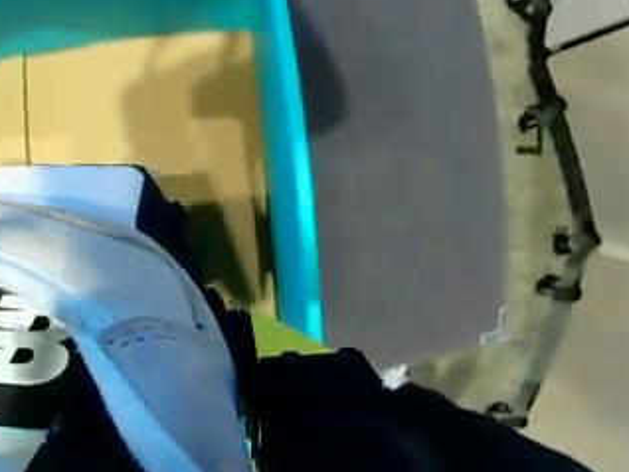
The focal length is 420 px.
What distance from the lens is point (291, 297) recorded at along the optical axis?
0.900 ft

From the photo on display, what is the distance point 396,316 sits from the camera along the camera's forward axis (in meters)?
0.398

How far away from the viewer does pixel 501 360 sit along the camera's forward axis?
4.554 feet

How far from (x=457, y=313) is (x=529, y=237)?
3.605 ft

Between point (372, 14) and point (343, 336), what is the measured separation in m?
0.300

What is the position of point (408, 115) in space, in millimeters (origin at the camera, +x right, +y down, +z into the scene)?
(90, -106, 369)

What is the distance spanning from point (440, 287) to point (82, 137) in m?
0.362

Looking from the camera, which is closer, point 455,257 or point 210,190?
point 210,190

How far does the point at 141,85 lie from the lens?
0.315 meters

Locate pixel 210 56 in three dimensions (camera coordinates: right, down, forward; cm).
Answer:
(-8.5, -15.2, 32.3)

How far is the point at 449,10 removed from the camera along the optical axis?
0.364m

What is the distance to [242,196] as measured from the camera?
0.346 metres

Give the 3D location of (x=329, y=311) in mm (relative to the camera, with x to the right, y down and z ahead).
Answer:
(15, 69, 383)

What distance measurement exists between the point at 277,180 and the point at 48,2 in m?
0.204

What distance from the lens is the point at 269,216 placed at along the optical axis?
1.153 ft

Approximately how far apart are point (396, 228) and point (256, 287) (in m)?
0.137

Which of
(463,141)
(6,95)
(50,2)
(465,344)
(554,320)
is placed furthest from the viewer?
(554,320)

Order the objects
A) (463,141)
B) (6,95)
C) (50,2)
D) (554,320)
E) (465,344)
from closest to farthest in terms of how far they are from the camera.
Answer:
(50,2)
(6,95)
(463,141)
(465,344)
(554,320)

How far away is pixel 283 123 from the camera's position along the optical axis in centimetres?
22.6

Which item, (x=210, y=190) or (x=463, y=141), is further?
(x=463, y=141)

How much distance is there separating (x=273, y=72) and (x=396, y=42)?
0.582 feet

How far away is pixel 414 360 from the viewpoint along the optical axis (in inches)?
16.20
